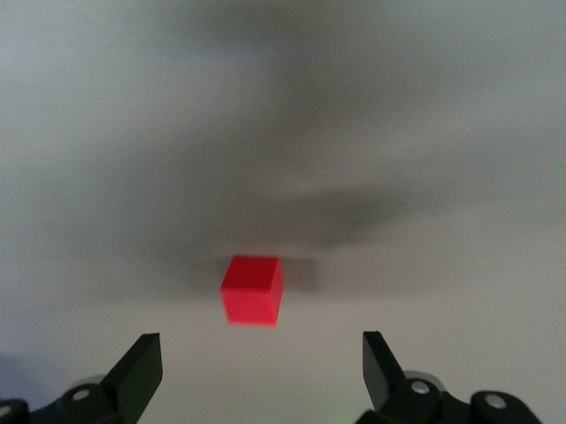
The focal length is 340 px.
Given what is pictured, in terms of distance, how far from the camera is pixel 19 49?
0.19 metres

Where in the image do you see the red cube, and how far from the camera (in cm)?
(253,290), 22.9 cm

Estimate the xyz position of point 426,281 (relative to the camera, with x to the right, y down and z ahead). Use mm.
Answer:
(100, 48, 242)

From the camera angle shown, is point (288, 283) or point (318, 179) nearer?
point (318, 179)

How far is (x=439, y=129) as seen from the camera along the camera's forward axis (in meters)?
0.18

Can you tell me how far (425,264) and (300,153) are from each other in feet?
0.38

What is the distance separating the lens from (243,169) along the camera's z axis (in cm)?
21.5

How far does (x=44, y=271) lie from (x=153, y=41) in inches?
9.40

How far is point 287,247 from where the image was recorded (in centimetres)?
24.5

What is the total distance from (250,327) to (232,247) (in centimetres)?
9.0

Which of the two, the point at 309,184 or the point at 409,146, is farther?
the point at 309,184

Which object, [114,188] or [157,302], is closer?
[114,188]

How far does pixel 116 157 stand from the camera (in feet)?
0.74

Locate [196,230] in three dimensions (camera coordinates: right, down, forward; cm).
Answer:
(-6.4, 1.2, 24.9)

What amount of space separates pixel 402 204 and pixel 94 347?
13.78 inches

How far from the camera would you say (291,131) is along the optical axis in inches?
7.73

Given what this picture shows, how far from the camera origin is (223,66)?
182mm

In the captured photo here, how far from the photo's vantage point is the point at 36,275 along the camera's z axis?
308 mm
